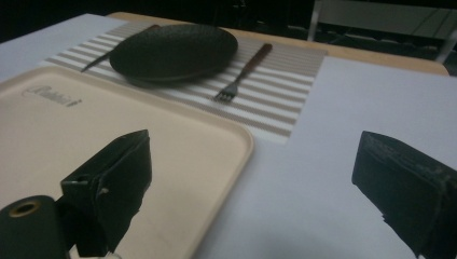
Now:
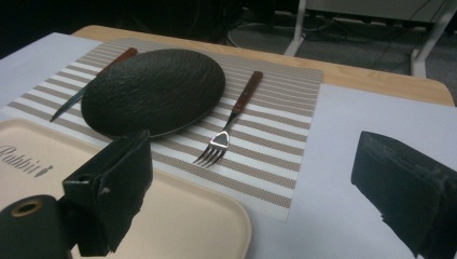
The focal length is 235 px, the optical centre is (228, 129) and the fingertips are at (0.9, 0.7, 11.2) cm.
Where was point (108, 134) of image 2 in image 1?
[132, 78]
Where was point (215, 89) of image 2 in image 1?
[227, 52]
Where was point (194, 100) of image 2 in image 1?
[209, 60]
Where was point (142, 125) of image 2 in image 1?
[162, 75]
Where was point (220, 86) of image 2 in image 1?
[233, 50]
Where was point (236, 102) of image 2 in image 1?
[245, 63]
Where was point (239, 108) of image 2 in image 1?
[248, 67]
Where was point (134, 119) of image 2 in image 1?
[154, 71]
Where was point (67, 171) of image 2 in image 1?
[93, 103]
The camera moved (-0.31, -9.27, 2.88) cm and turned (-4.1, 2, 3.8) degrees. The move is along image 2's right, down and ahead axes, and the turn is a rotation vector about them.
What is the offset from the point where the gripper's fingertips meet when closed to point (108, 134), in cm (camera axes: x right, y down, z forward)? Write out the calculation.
In image 1: (132, 78)
Lens distortion: small
Without the rotation = (132, 78) rotated by (4.1, -2, -3.8) degrees = (117, 66)
Disparity in y = 66 − 134 = -68 px
Pixels from centre = 66 − 129 = -63 px
Depth = (focal length × move down − pixels from centre × move ahead) ÷ disparity = (235 × (-9.27) − (-63) × 2.88) ÷ (-68) = (-2178.45 − (-181.44)) ÷ (-68) = -1997.01 ÷ (-68) = 29.4 cm
Right of the camera = (x − centre x) × depth ÷ focal length = (108 − 228) × 29.4 ÷ 235 = -15.0 cm
Down from the camera = (y − centre y) × depth ÷ focal length = (134 − 129) × 29.4 ÷ 235 = 0.6 cm
Offset = (right, down, depth) − fingertips = (-15.0, 0.6, 29.4) − (0.9, 0.7, 11.2) = (-15.9, -0.1, 18.2) cm
Would closing now pinch that exact spot? no
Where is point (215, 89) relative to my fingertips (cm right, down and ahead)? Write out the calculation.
In image 1: (227, 52)
Lens distortion: small
Without the rotation = (227, 52) rotated by (4.1, -2, -3.8) degrees = (213, 33)
Disparity in y = 33 − 89 = -56 px
Pixels from centre = 33 − 129 = -96 px
Depth = (focal length × move down − pixels from centre × move ahead) ÷ disparity = (235 × (-9.27) − (-96) × 2.88) ÷ (-56) = (-2178.45 − (-276.48)) ÷ (-56) = -1901.97 ÷ (-56) = 34.0 cm
Right of the camera = (x − centre x) × depth ÷ focal length = (215 − 228) × 34.0 ÷ 235 = -1.9 cm
Down from the camera = (y − centre y) × depth ÷ focal length = (89 − 129) × 34.0 ÷ 235 = -5.8 cm
Offset = (right, down, depth) − fingertips = (-1.9, -5.8, 34.0) − (0.9, 0.7, 11.2) = (-2.8, -6.5, 22.8) cm
Would closing now pinch that exact spot? no
